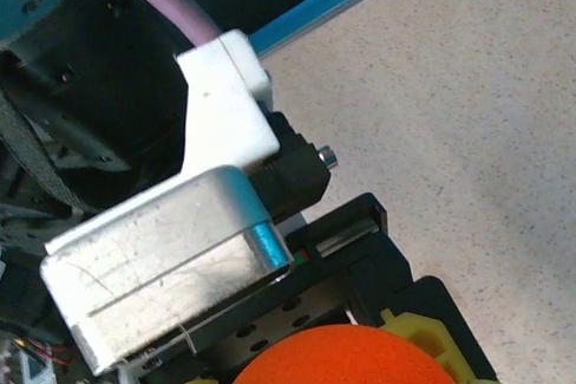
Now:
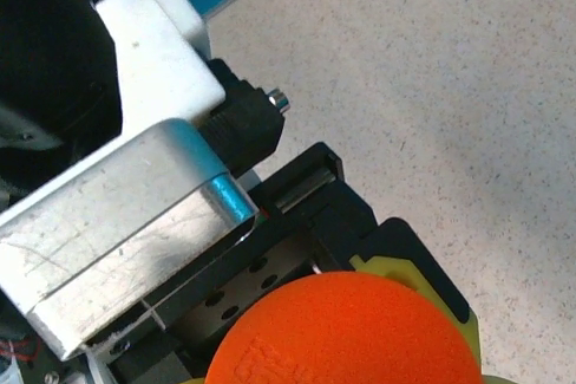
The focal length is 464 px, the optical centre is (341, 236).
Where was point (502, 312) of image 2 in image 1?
[528, 363]
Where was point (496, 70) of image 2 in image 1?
[536, 125]
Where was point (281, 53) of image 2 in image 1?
[329, 95]
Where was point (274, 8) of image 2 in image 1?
[326, 53]
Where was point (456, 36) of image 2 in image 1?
[498, 90]
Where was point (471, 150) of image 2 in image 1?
[507, 200]
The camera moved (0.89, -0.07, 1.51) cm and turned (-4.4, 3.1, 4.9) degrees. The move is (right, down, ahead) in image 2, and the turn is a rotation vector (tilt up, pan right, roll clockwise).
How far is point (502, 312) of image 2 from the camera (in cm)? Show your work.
In image 1: (528, 363)
Lens distortion: small
With the camera's turn undone = (528, 363) rotated by (4.4, -3.1, -4.9) degrees = (505, 309)
Parallax in x = 505 - 502 = 3 px, too small to triangulate
Estimated depth ~ 41.0 cm
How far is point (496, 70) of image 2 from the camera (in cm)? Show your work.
In image 1: (536, 125)
Lens distortion: small
With the camera's turn undone = (536, 125) rotated by (4.4, -3.1, -4.9) degrees = (500, 74)
Parallax in x = 500 - 496 = 4 px, too small to triangulate
Estimated depth ~ 49.5 cm
